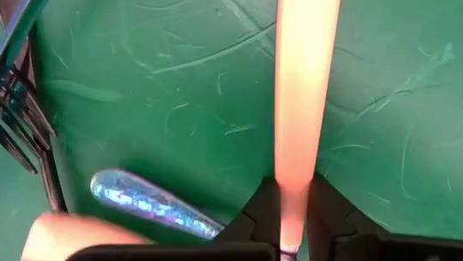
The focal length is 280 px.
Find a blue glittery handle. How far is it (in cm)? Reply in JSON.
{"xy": [148, 200], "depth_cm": 9.3}
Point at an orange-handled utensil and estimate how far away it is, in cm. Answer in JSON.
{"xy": [303, 89], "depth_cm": 7.7}
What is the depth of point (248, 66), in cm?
8.7
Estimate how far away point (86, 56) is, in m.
0.087
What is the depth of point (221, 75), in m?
0.088
